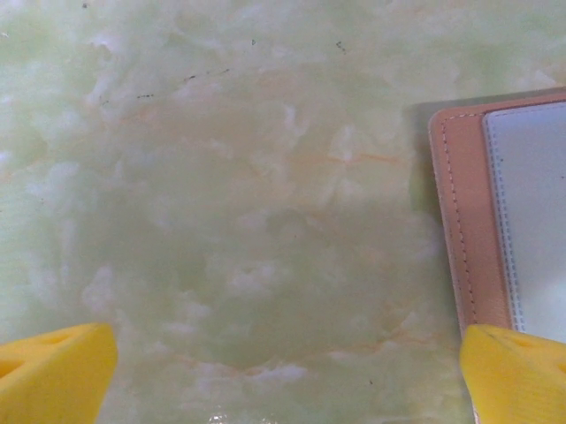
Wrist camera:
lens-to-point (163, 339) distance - 11.1 centimeters
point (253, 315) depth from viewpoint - 11.0 centimeters
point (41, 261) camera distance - 11.5 centimeters
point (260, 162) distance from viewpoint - 11.3 centimeters
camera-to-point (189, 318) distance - 11.1 centimeters
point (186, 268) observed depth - 11.2 centimeters
